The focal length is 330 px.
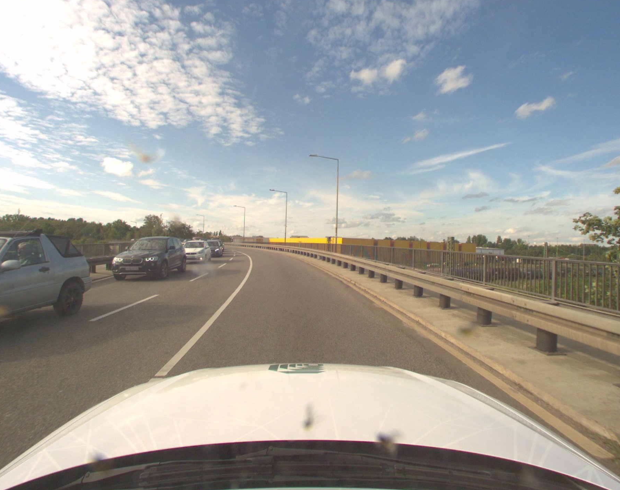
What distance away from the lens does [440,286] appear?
261 inches

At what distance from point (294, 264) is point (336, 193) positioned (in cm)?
1169

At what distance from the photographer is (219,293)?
30.6 feet

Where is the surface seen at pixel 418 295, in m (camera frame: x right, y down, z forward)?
(2.63, 1.21, 8.34)

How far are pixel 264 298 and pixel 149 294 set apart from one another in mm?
3417

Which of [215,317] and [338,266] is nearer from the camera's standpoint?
[215,317]

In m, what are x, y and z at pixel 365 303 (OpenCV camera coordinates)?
(1.27, 1.32, 7.89)

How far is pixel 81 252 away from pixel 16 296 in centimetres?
192

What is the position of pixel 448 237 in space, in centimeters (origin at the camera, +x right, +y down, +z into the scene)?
(1082, -64, 2692)

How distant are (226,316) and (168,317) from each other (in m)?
1.13

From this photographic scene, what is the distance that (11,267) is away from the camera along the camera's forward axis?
16.9 feet

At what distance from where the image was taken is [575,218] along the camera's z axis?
38.7ft

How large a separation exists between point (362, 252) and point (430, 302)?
15001 mm

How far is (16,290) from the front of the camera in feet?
17.4

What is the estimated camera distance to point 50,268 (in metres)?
6.08

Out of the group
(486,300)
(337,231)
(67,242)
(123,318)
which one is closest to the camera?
(486,300)

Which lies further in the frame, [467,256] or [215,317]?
[467,256]

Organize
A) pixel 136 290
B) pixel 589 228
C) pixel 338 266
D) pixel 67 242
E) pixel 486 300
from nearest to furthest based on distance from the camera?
pixel 486 300 → pixel 67 242 → pixel 136 290 → pixel 589 228 → pixel 338 266

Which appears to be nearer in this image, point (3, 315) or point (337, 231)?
point (3, 315)

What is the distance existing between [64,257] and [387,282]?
8747 millimetres

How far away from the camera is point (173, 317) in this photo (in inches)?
251

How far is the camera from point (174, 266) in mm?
14005

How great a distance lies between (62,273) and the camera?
635cm
